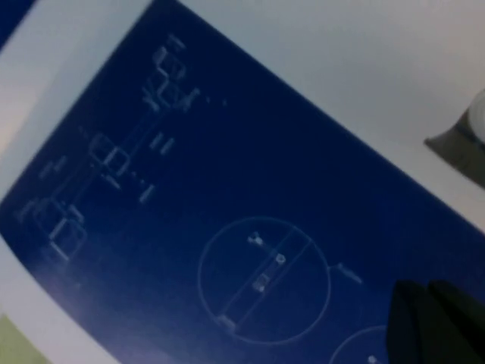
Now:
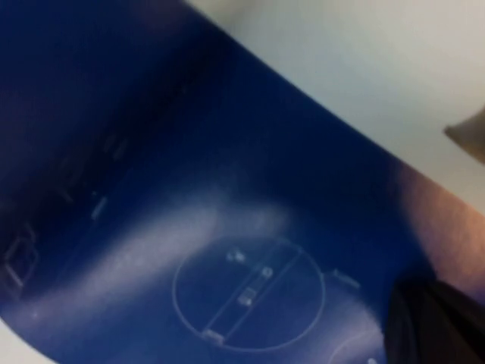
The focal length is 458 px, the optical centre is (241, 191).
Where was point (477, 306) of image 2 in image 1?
on the gripper
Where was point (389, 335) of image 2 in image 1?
on the gripper
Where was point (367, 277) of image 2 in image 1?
[360, 262]
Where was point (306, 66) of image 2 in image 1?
[313, 100]
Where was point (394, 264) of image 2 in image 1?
[380, 251]
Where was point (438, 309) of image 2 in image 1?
on the gripper
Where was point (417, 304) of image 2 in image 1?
on the gripper
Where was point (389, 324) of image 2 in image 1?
on the gripper
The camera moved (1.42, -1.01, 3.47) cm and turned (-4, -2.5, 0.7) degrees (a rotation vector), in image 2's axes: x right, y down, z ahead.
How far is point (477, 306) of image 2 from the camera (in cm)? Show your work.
Same point in image 1: it moves with the camera, so can't triangulate
Estimated depth ≈ 10.0 cm
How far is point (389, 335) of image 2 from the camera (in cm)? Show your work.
Same point in image 1: it moves with the camera, so can't triangulate
Estimated depth ≈ 11.7 cm
